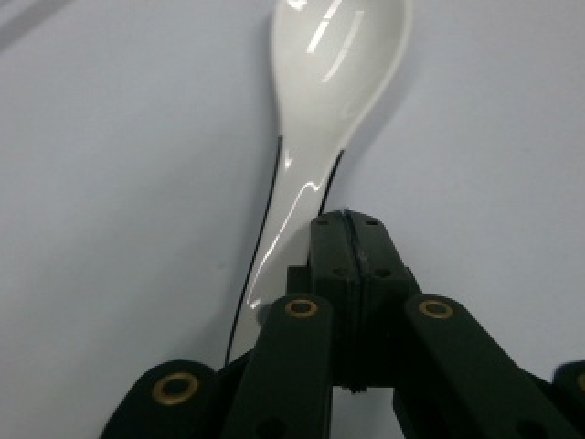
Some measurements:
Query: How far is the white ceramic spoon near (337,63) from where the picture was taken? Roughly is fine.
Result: 11 cm.
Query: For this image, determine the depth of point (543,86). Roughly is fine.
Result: 13 cm.
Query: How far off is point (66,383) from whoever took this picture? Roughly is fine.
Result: 10 cm.
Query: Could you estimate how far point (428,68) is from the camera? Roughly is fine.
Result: 13 cm.
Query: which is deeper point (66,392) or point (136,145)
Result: Point (136,145).
